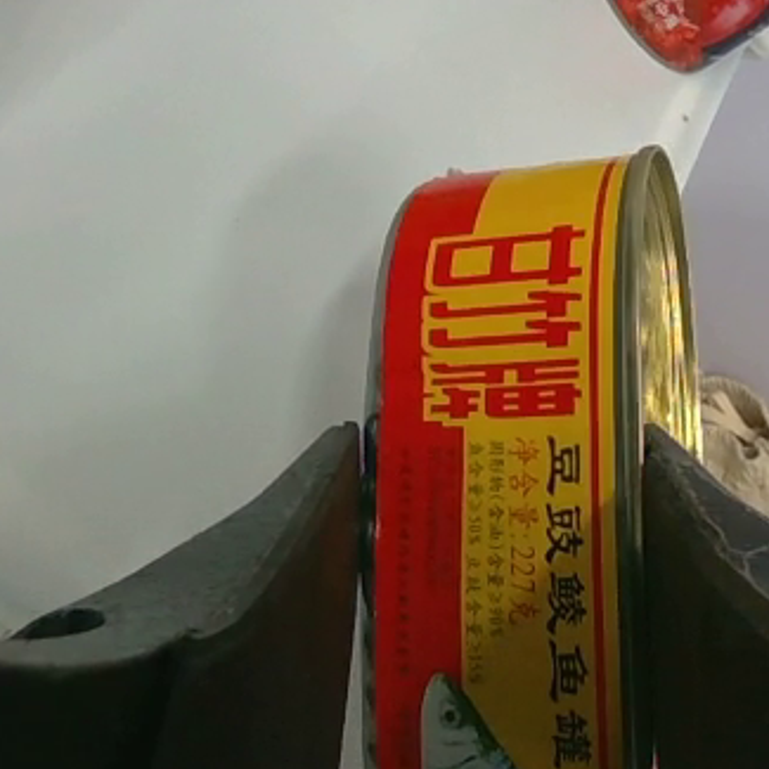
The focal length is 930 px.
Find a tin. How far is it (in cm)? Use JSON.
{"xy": [533, 339], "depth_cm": 12.5}
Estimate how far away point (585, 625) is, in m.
0.119
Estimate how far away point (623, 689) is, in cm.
11.8
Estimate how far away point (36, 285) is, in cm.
15.5
